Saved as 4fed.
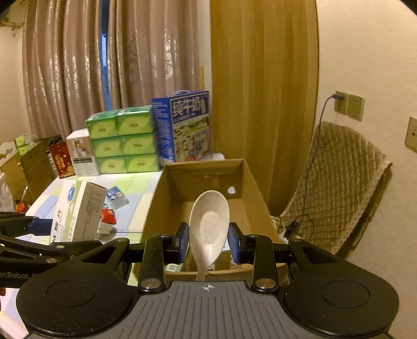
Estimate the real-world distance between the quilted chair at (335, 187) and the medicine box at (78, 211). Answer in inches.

29.7 inches

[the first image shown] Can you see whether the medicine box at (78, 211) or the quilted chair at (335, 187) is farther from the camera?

the quilted chair

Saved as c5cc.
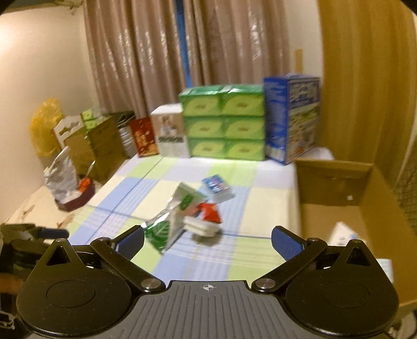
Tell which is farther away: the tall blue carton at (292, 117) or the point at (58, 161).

the point at (58, 161)

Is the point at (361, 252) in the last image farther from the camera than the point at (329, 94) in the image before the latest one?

no

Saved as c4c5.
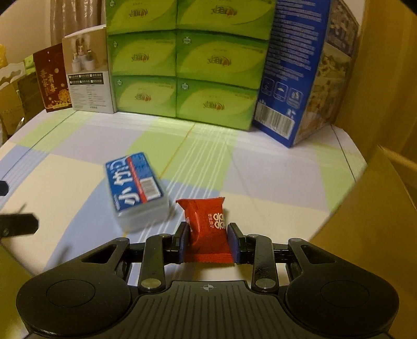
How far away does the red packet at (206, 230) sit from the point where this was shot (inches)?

5.1 inches

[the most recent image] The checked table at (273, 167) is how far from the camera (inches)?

10.2 inches

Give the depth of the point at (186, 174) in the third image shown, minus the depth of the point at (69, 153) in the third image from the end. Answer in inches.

-16.7 inches

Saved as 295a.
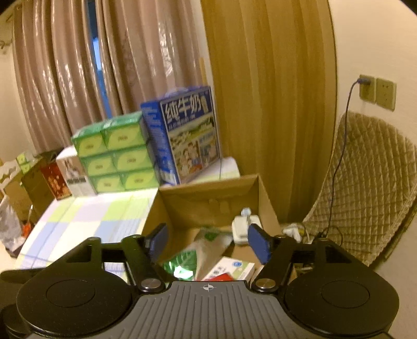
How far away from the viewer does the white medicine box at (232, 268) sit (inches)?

11.9 inches

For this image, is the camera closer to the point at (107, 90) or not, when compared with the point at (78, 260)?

no

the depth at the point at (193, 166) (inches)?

24.8 inches

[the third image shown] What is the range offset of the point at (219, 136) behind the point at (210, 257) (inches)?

6.9 inches

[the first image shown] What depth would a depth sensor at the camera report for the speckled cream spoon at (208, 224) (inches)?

5.6 inches

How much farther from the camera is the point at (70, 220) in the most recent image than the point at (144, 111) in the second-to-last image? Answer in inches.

8.2 inches

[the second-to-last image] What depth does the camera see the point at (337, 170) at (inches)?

10.7 inches

